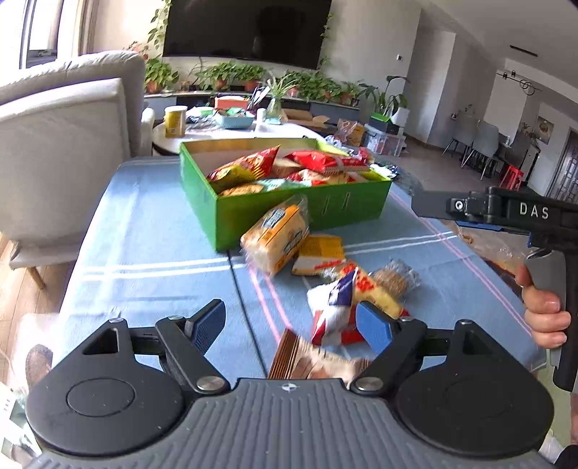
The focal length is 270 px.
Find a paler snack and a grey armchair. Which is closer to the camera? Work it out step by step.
Paler snack: at (274, 240), depth ≈ 26.1 cm
Grey armchair: at (73, 119), depth ≈ 36.2 cm
Depths: 26.1 < 36.2
Answer: paler snack
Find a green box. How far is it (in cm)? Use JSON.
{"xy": [225, 219], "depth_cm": 27.6}
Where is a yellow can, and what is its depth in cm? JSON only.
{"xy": [175, 118], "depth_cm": 87.3}
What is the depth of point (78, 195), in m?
0.530
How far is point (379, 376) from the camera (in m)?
0.061
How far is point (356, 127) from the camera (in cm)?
266.5
